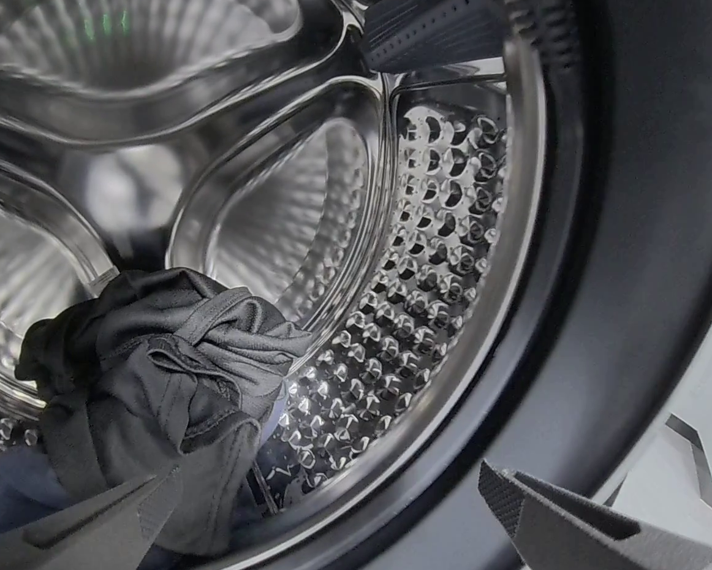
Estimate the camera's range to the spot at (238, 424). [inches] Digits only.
6

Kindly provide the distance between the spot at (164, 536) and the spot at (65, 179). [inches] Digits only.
10

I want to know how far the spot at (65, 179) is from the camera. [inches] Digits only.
7

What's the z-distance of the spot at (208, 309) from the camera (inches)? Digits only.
7

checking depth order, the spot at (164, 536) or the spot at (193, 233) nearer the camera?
spot at (164, 536)

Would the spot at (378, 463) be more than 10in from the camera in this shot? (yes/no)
no

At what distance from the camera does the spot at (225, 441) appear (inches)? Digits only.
6

